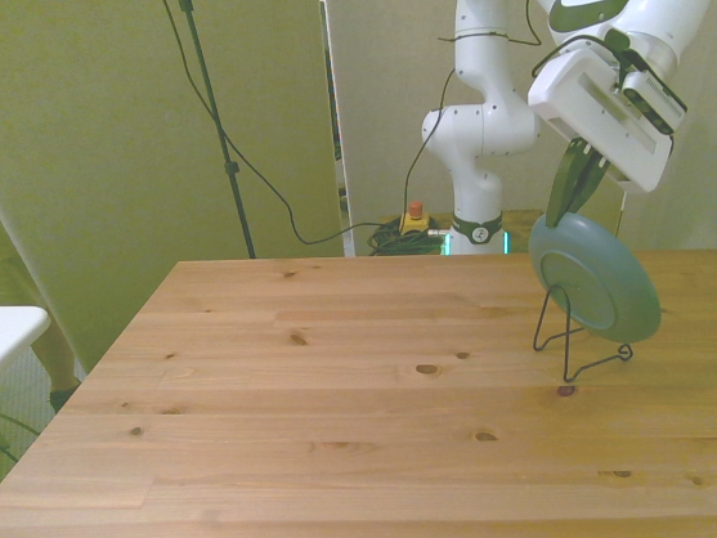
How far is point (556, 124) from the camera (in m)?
0.57
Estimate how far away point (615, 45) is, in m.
0.53
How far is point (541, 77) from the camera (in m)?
0.55
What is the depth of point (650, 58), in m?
0.54
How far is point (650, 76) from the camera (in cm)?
54.4
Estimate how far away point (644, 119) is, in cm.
58.2
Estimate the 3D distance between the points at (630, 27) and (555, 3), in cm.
11.4
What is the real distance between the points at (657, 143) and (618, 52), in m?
0.13
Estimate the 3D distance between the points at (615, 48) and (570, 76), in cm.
5.6
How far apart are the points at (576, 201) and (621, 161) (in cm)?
7.2
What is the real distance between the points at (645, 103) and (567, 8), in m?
0.15
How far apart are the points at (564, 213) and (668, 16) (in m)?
0.24
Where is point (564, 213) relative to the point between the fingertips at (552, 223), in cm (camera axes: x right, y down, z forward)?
1.2, -1.1, -0.5
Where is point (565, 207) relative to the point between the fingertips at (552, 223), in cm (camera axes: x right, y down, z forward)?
1.1, -1.6, -1.1
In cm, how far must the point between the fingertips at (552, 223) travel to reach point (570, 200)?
3.3
